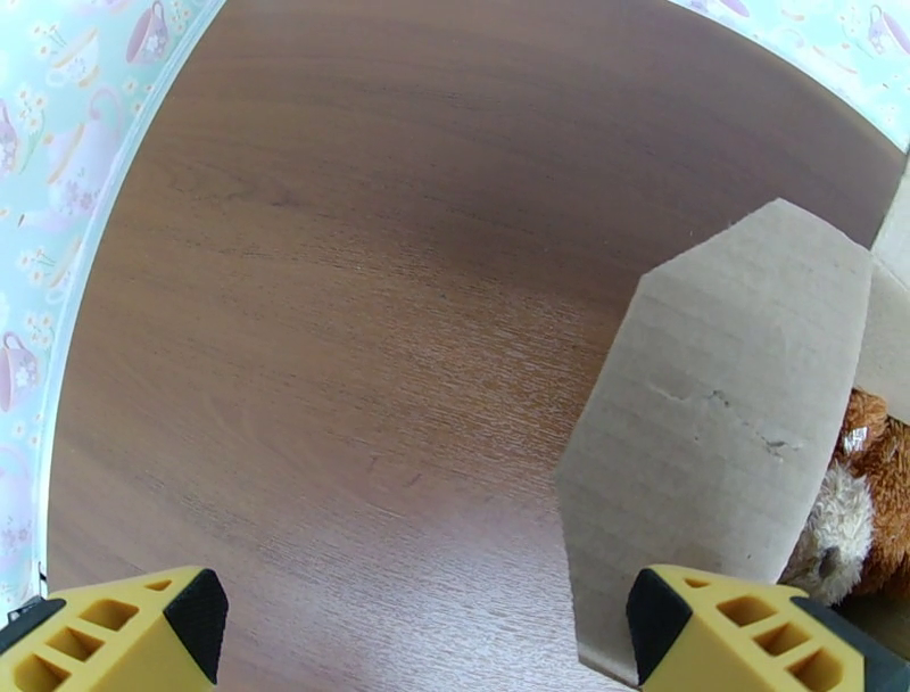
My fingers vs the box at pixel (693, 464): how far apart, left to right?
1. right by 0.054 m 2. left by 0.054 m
1
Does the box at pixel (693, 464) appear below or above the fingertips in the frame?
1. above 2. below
1
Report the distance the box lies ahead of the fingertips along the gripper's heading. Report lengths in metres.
0.011 m
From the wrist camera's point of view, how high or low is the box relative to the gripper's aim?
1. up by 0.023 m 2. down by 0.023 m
1
